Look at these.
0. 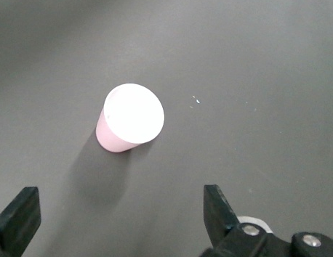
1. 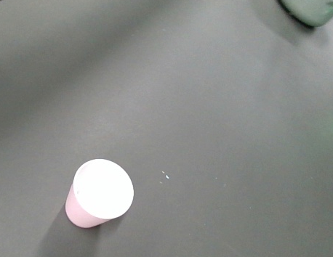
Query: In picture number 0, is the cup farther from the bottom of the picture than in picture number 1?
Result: yes
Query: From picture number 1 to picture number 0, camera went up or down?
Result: down
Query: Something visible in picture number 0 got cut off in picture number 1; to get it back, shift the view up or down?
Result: down
